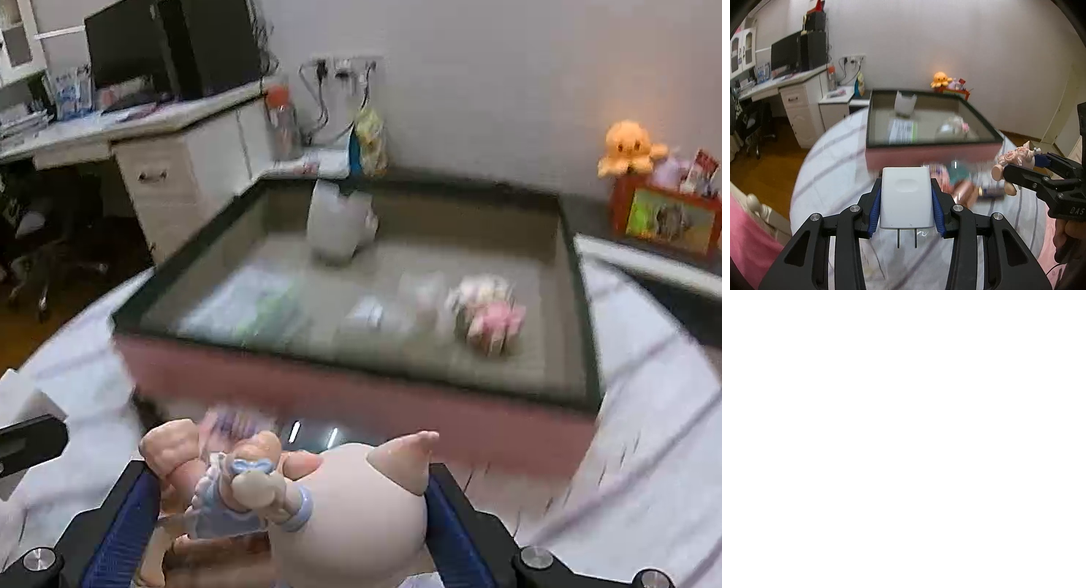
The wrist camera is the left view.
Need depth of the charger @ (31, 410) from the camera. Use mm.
140
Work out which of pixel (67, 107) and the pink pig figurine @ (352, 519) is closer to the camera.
pink pig figurine @ (352, 519)
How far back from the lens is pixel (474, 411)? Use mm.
197
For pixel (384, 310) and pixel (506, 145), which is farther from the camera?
pixel (506, 145)
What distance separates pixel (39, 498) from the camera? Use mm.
195
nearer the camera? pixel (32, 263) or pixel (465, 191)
pixel (465, 191)
